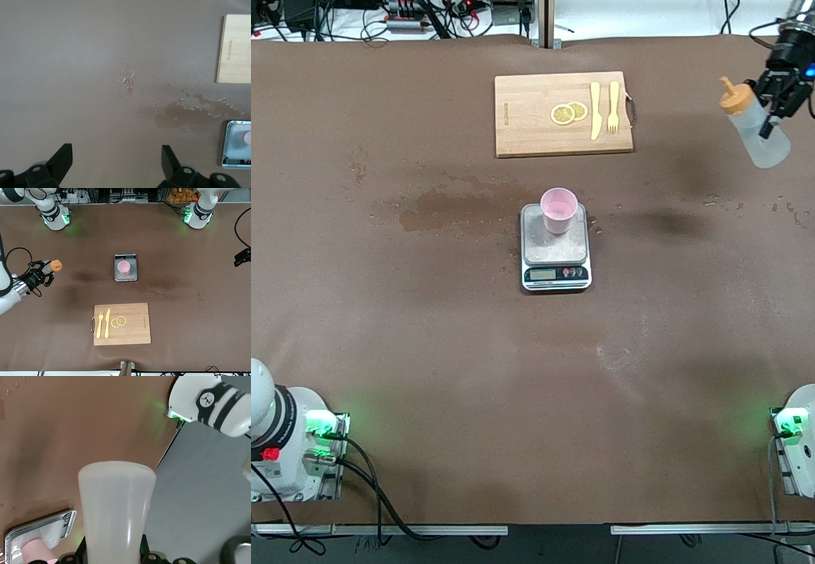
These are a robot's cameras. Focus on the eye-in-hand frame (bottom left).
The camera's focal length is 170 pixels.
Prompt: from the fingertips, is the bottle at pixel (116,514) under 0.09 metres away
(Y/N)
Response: Y

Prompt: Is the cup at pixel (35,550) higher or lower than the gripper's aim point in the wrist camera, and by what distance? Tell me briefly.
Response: About 0.153 metres down.

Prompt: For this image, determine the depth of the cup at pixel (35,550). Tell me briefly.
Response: About 0.434 metres.

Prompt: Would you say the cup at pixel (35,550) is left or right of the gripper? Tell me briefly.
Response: Left, I think.

